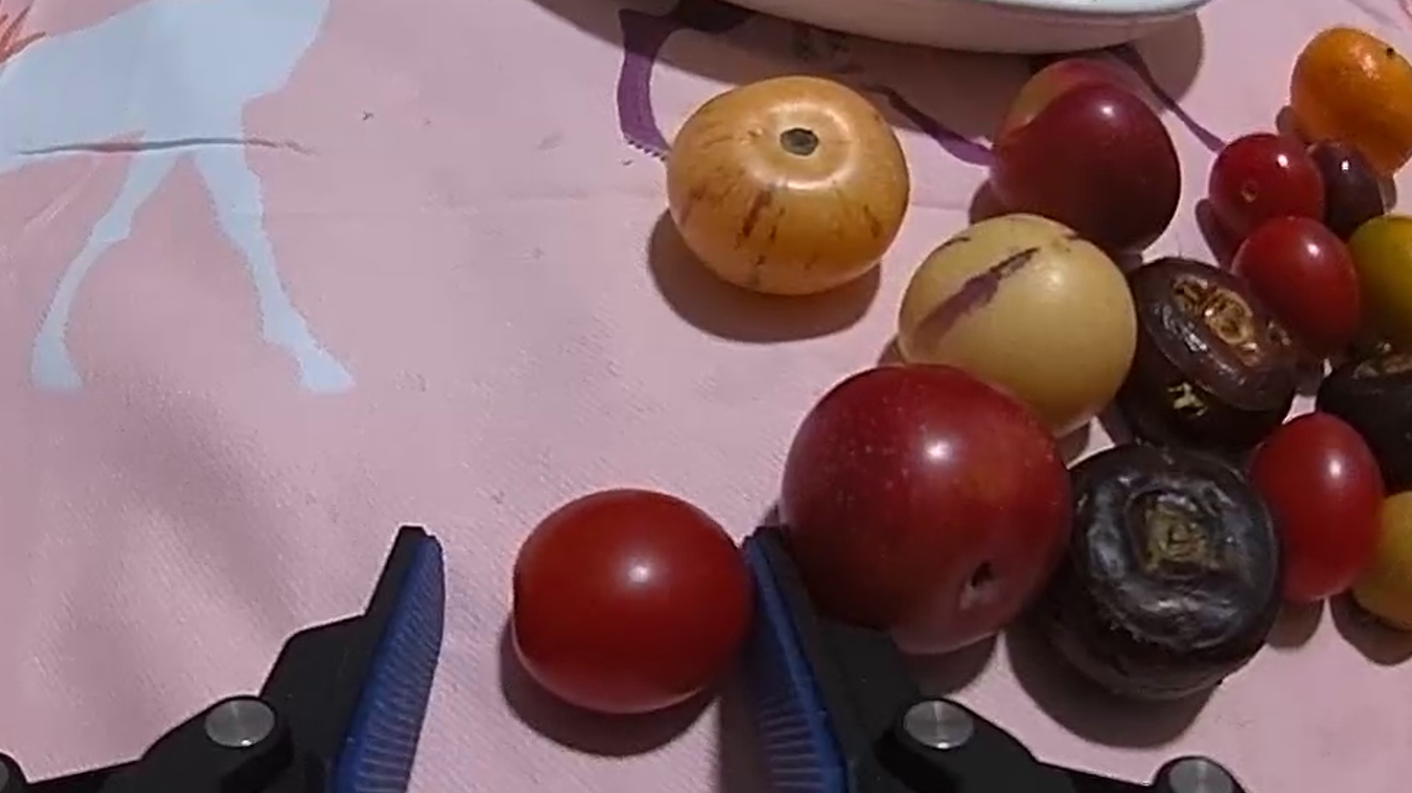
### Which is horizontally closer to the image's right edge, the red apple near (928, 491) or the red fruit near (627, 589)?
the red apple

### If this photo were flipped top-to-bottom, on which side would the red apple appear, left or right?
right

